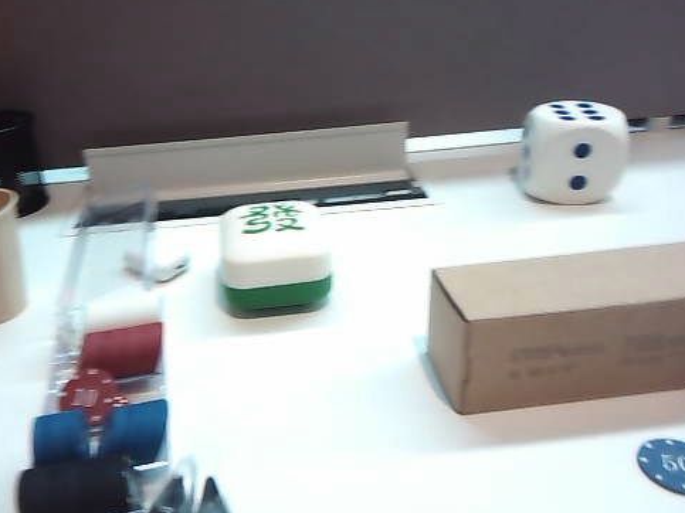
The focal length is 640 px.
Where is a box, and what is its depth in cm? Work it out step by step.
Pixel: (532, 332)
Endpoints: (557, 257), (572, 399)
Size in the image = √((572 - 557)² + (399 - 257)²) = 143 px
True size ≈ 8.8 cm
Distance from the camera = focal length · true size / size in the image = 640 · 8.8 / 143 = 39.4 cm
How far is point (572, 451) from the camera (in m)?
0.358
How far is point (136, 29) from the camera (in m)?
0.691
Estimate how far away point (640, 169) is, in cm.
68.5
